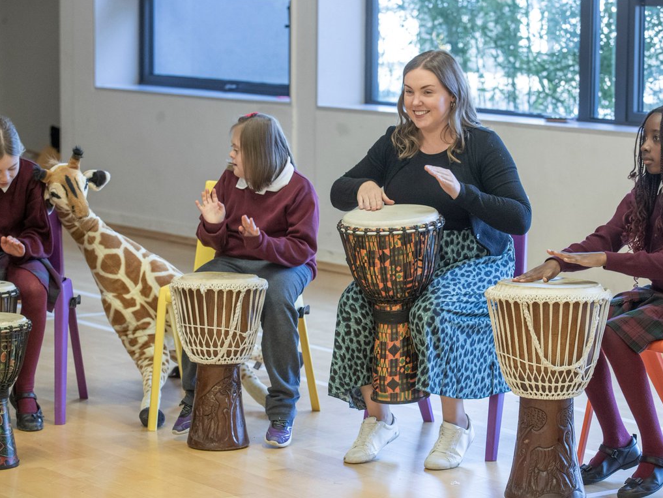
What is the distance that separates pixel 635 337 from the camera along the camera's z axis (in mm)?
5184

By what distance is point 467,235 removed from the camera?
19.2 feet

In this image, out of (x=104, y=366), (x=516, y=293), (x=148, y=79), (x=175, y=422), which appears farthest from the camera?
(x=148, y=79)

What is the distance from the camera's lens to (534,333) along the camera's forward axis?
5035 mm

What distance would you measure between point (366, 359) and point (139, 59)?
9.04 meters

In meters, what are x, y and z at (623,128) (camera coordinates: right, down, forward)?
(1.43, -0.59, 9.48)

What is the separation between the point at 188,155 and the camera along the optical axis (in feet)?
42.8

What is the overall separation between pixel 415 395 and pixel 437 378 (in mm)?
149

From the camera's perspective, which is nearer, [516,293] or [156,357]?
[516,293]

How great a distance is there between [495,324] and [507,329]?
64 mm

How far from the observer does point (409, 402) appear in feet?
18.4

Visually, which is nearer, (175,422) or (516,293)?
(516,293)

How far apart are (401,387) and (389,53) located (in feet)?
21.0

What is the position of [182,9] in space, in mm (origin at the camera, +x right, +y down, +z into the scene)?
(-1076, -1724, 14020)

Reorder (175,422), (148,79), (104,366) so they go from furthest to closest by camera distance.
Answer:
(148,79)
(104,366)
(175,422)

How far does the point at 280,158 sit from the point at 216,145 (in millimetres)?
6311

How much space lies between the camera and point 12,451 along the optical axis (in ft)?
18.7

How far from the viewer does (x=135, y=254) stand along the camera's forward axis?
23.2ft

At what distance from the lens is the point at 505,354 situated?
5.18 m

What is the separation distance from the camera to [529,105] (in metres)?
10.7

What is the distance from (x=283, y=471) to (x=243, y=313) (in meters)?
0.57

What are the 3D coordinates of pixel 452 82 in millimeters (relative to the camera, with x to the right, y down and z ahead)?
(362, -499, 5837)
